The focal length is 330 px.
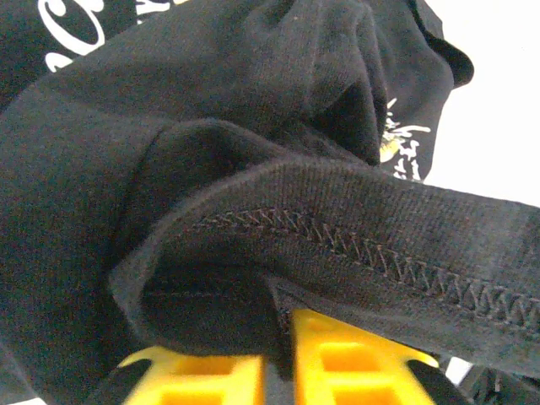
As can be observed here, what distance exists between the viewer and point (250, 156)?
0.088 meters

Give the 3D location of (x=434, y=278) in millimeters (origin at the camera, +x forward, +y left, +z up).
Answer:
(73, -36, -17)

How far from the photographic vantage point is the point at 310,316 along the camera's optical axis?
3.29 inches

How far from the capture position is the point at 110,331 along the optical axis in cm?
8.7

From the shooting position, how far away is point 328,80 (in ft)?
0.385

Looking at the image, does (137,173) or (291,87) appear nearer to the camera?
(137,173)

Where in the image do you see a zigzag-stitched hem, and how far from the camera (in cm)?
(380, 254), 7.5 cm

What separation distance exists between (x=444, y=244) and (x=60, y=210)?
3.39 inches

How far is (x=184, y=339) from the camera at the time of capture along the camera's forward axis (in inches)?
2.72

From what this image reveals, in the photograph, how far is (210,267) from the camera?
0.081 meters

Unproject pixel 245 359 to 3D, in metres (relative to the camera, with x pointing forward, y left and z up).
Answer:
(0.064, 0.006, -0.030)

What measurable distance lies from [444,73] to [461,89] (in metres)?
0.129

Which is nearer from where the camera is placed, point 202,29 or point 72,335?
point 72,335

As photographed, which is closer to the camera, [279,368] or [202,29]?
[279,368]

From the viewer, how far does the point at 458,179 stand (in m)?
0.342

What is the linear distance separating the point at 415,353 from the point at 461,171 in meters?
0.333

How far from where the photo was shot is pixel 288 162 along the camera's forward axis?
72 millimetres

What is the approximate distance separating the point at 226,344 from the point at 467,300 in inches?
2.13
